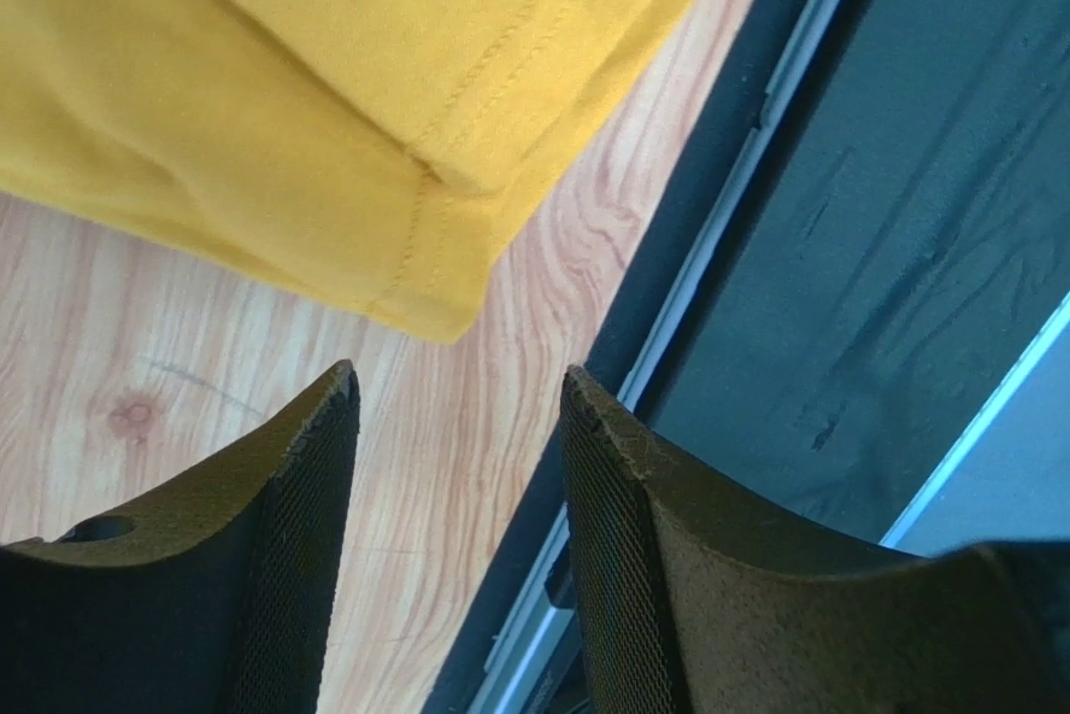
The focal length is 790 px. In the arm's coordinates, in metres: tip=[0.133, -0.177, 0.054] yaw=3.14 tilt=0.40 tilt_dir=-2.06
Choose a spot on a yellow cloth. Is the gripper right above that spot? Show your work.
Yellow cloth: pixel (287, 52)
Going straight down, the gripper lands at: (431, 302)
Error right in the image: about -0.026 m
Error up in the image: about 0.054 m
Image right, in the arm's axes = (cos(yaw), sin(yaw)) = (cos(3.14), sin(3.14)) = (-1.000, 0.002)
Image up, in the arm's axes = (-sin(yaw), cos(yaw)) = (-0.002, -1.000)
Move = error right * image right + error up * image up = -0.026 * (-1.000, 0.002) + 0.054 * (-0.002, -1.000) = (0.026, -0.054) m
New position = tip + move = (0.133, -0.177) + (0.026, -0.054) = (0.159, -0.231) m
Length of the move = sqrt(0.026^2 + (-0.054)^2) = 0.060 m
Lined up (within 0.02 m)? 0.060 >= 0.02, so no
